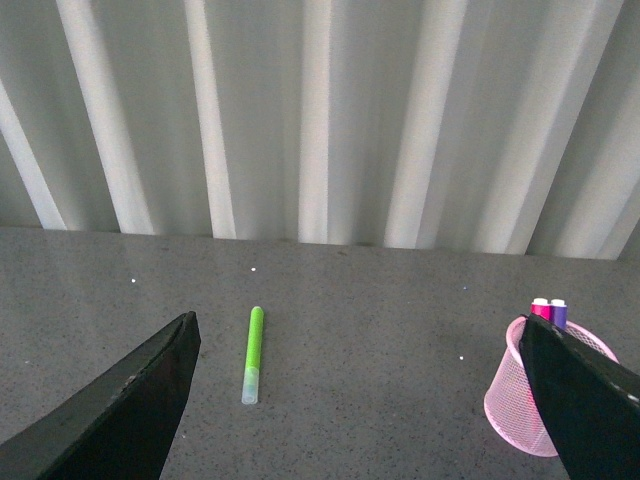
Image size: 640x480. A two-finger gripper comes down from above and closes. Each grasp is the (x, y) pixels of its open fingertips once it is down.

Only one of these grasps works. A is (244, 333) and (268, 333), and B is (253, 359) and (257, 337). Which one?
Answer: A

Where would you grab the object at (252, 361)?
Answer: [[238, 350], [271, 350]]

